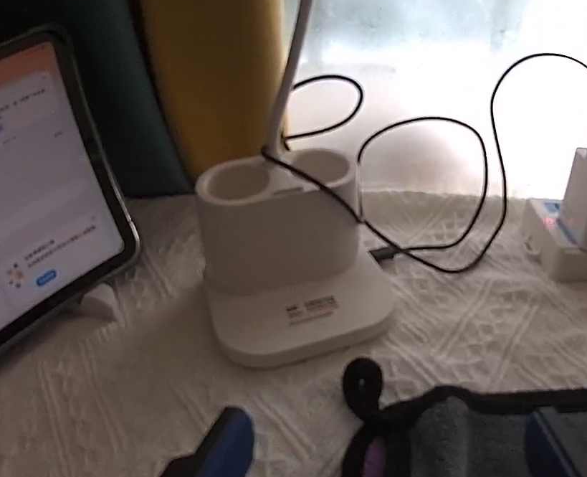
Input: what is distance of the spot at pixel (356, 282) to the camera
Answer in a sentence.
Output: Looking through the camera, the spot at pixel (356, 282) is about 9.8 in away.
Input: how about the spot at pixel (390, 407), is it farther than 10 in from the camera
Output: No
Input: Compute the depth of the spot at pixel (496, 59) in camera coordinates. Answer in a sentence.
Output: From where the picture was taken, the spot at pixel (496, 59) is about 15.5 in away.
